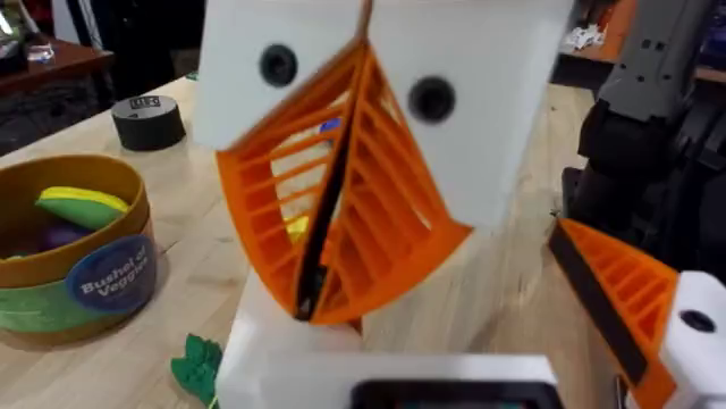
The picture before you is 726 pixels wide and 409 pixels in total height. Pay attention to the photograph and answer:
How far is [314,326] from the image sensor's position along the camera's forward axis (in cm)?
15.5

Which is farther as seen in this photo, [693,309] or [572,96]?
[572,96]

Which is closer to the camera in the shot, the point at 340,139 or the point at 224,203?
the point at 340,139

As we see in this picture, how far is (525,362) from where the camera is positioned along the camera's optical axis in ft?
0.334

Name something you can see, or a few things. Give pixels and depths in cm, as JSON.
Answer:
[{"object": "bucket", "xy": [68, 256], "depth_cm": 27.0}]

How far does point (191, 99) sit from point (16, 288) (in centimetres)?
52.9

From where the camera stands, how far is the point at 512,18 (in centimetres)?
10.1

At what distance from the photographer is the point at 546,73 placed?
10.4 centimetres

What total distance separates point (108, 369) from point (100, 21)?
2.322 metres

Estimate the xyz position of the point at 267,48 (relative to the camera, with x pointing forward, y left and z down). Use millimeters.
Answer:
(122, 27, -47)

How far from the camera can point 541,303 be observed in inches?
14.80

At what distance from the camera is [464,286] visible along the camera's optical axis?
1.276 feet

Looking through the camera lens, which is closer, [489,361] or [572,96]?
[489,361]

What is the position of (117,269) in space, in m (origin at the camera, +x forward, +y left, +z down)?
(0.305, 0.179, 0.045)

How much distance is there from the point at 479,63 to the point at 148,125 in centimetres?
54.9

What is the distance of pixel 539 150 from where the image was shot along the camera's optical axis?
2.050ft

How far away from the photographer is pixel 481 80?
10.8 centimetres
